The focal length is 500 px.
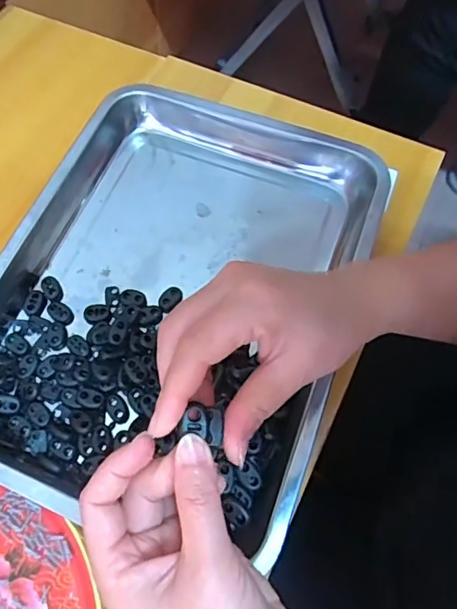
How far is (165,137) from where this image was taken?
0.481 meters

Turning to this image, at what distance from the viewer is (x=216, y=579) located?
210mm

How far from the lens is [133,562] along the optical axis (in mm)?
227

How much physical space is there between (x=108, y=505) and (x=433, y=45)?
2.835 feet

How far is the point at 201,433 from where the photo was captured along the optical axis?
238mm

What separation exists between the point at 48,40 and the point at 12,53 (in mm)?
44

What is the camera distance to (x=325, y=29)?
3.417ft

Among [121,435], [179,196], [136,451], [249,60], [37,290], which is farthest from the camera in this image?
[249,60]

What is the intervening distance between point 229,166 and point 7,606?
15.25 inches

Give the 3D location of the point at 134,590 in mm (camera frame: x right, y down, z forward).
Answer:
(-42, 121, 220)

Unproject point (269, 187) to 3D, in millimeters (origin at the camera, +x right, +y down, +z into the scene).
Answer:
(36, -112, 471)

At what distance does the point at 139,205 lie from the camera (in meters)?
0.458

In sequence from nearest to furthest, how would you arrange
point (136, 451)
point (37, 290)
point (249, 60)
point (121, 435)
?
1. point (136, 451)
2. point (121, 435)
3. point (37, 290)
4. point (249, 60)

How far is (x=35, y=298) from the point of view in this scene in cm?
40.5

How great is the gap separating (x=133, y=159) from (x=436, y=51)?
2.002 ft

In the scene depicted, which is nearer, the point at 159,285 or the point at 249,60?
the point at 159,285

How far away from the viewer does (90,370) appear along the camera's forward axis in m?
0.378

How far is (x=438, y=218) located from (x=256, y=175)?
2.901 feet

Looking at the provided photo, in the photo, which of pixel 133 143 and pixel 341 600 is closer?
pixel 341 600

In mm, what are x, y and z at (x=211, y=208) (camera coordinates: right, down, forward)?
(-18, -89, 454)

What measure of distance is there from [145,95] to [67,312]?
0.738ft

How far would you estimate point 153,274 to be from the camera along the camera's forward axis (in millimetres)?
424

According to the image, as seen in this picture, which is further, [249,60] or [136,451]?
[249,60]
